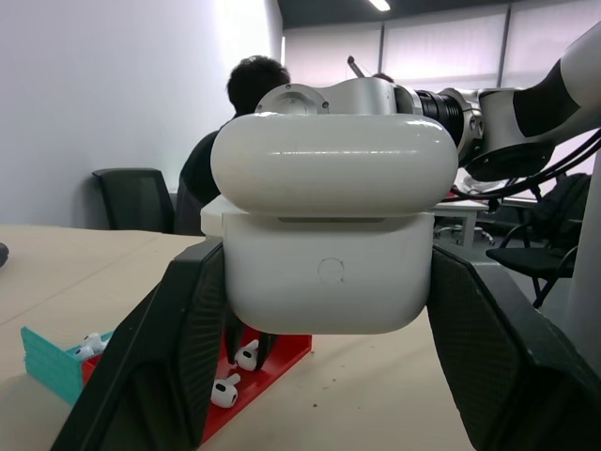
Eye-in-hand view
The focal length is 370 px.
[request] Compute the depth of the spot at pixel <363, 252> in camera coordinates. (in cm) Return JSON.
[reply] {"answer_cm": 8.4}
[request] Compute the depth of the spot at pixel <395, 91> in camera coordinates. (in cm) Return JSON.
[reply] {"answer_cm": 28.1}
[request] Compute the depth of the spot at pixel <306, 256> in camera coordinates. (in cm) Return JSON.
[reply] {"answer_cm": 8.5}
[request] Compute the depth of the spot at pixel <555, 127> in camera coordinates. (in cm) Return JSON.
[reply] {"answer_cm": 29.0}
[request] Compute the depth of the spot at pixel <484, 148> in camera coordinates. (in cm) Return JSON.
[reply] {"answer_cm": 32.0}
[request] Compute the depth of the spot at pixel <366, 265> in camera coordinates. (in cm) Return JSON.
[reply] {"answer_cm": 8.4}
